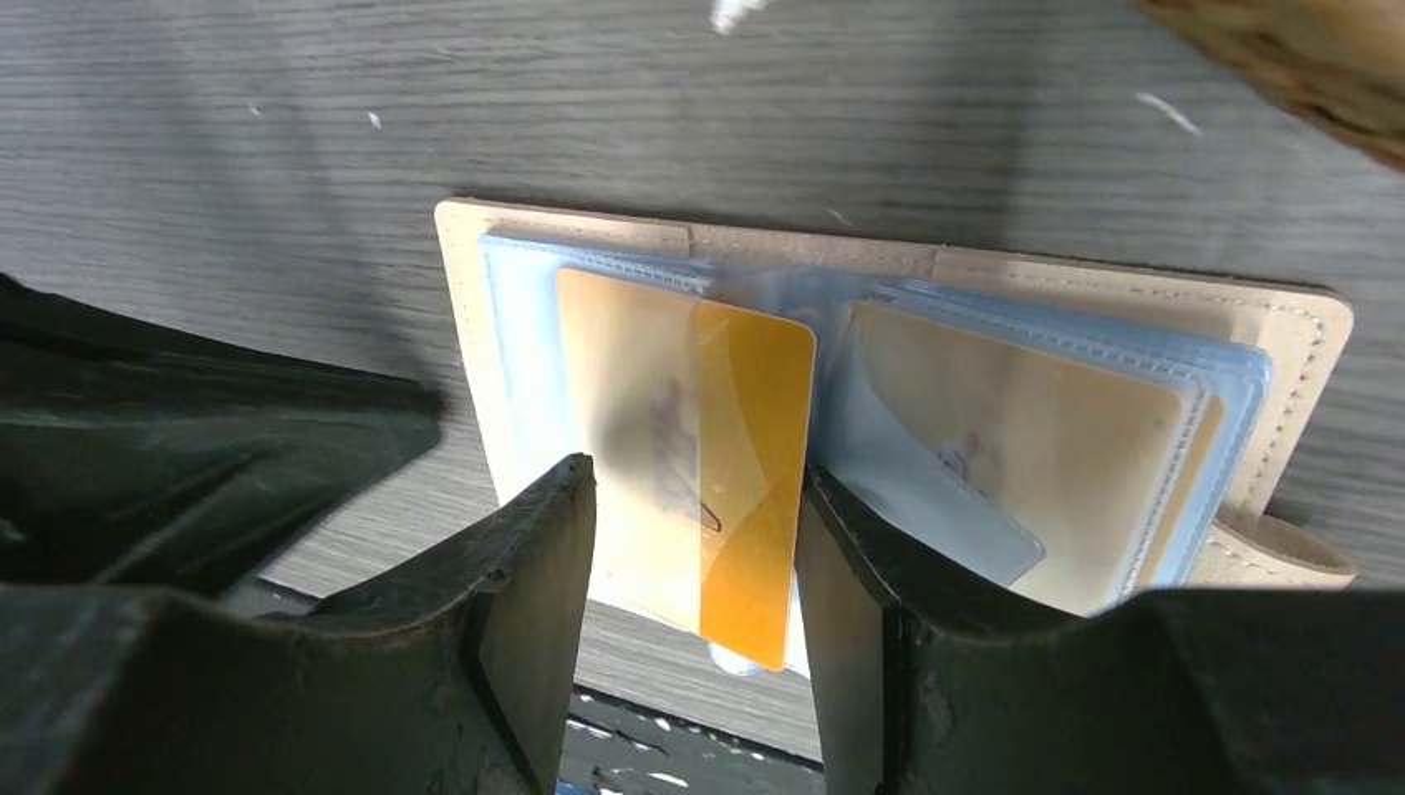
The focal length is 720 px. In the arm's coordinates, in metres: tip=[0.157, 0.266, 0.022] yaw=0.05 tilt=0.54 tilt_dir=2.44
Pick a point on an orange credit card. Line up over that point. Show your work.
Orange credit card: at (690, 368)
Spot straight below the gripper: (691, 481)
Offset right in the picture ≈ 0.000 m
Offset up in the picture ≈ 0.026 m
Picture right, in the arm's axes = (cos(yaw), sin(yaw)) = (cos(0.05), sin(0.05)) = (0.999, 0.050)
Picture up, in the arm's axes = (-sin(yaw), cos(yaw)) = (-0.050, 0.999)
Move = offset right × picture right + offset up × picture up = 0.000 × (0.999, 0.050) + 0.026 × (-0.050, 0.999) = (-0.001, 0.026) m
New position = tip + move = (0.157, 0.266) + (-0.001, 0.026) = (0.156, 0.292) m
Distance to move = √((-0.001)² + 0.026²) = 0.026 m
Lined up before moving (within 0.02 m)? 0.026 ≥ 0.02, so no
